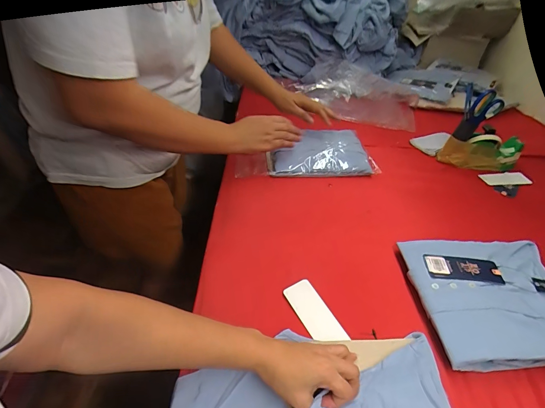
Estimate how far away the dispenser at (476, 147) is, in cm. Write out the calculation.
Edges: (444, 144), (520, 155)
Actual size ≈ 20.6 cm
Size in the image = √((520 - 444)² + (155 - 144)²) = 77 px
Focal length ≈ 300 px
Depth = focal length · actual size / size in the image = 300 · 20.6 / 77 = 80.3 cm
